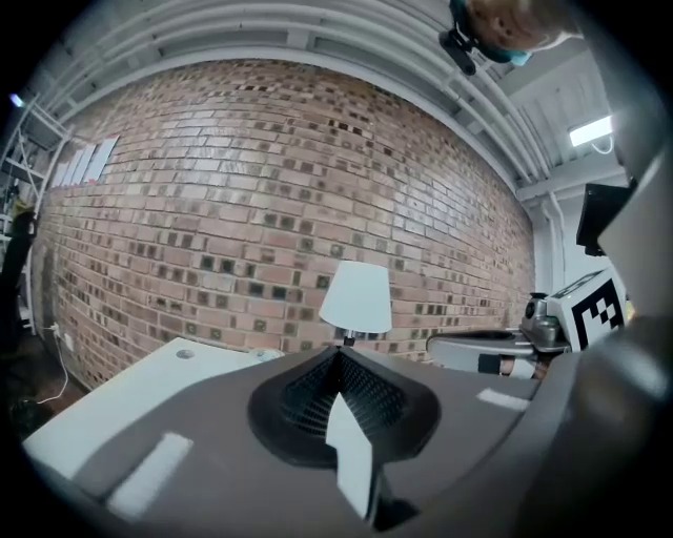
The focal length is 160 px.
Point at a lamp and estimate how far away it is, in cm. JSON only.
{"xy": [355, 305], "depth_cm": 37.1}
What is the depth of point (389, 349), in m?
0.61
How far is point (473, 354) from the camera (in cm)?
9.6
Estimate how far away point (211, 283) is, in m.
0.45
